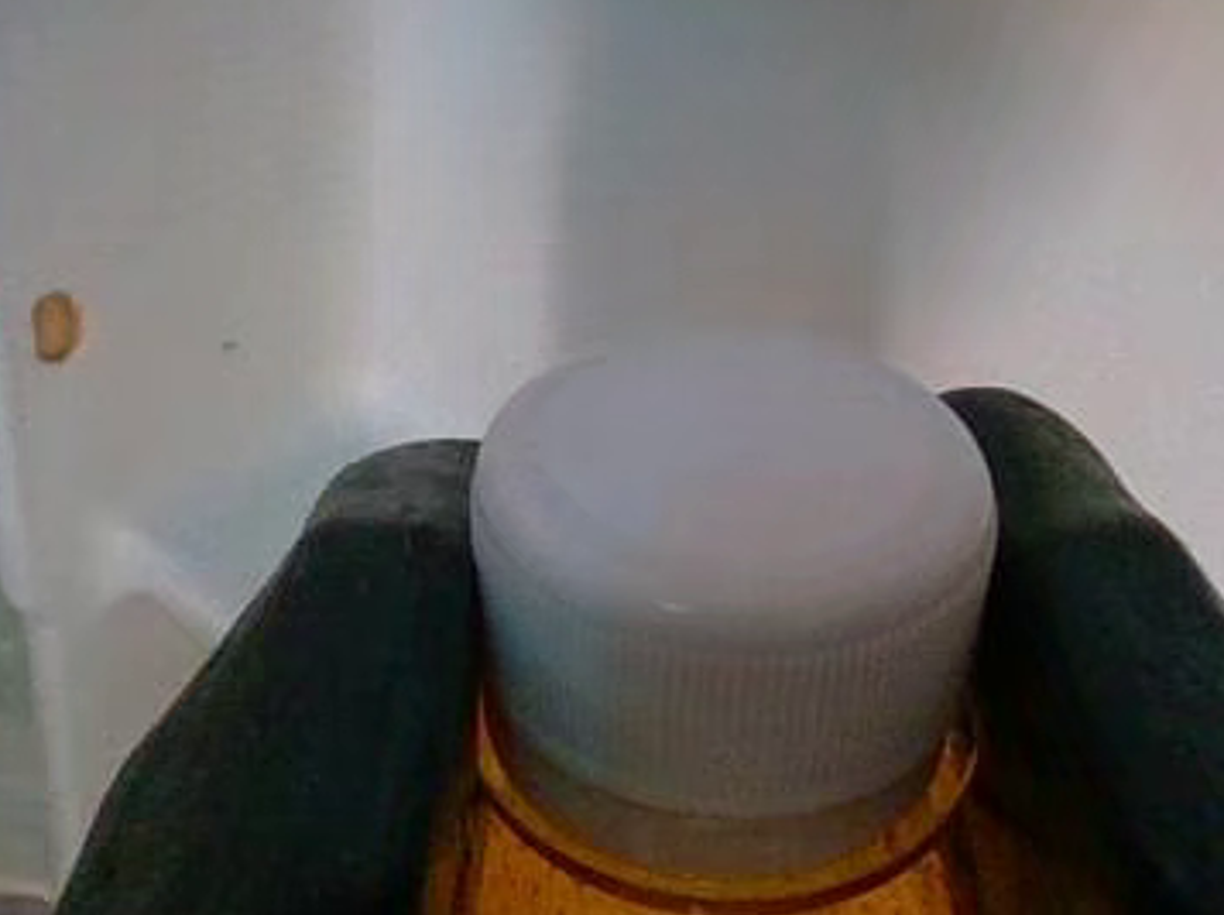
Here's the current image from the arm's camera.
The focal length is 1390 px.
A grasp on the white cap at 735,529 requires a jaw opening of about 1.0 inches.
